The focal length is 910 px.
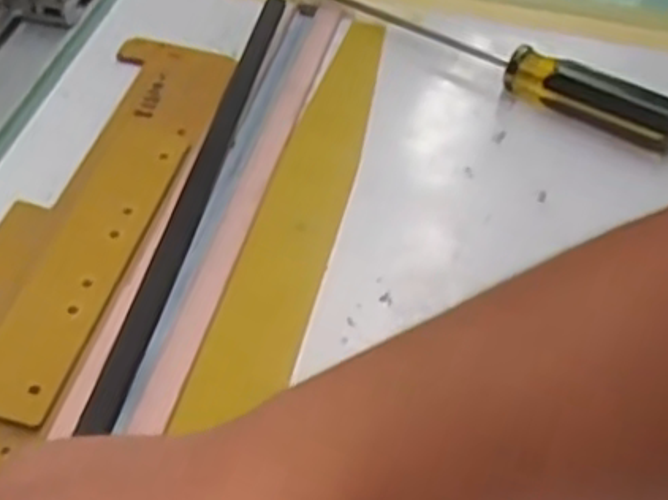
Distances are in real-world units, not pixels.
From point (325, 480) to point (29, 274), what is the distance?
18.6 cm

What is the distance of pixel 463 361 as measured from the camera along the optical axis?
0.964 ft

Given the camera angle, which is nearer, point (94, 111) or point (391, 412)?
point (391, 412)

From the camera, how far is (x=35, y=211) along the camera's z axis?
417mm

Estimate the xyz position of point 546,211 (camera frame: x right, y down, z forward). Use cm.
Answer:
(10.3, -1.9, 44.9)

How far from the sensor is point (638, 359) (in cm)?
29.1

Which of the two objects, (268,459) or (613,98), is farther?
(613,98)

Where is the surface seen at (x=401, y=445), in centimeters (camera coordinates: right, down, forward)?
(2.0, 5.9, 27.6)

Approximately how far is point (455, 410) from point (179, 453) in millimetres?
85

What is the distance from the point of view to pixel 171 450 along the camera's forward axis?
27.8cm

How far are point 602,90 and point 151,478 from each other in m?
0.320

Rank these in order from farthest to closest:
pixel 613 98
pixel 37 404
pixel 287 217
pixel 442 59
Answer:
pixel 442 59, pixel 613 98, pixel 287 217, pixel 37 404

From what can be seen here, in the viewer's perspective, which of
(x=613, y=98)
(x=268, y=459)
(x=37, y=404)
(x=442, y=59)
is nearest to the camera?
(x=268, y=459)

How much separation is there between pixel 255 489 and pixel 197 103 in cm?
26.6

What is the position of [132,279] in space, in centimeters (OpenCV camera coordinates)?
(-8.8, 1.3, 39.4)

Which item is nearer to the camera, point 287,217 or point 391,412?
point 391,412

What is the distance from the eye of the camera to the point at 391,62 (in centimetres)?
52.6

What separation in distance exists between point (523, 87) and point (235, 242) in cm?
18.7

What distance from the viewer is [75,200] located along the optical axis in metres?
0.422

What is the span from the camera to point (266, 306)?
0.401 metres

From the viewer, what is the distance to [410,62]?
1.733 feet

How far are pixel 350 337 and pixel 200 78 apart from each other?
0.614 ft

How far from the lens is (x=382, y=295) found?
40.3 centimetres
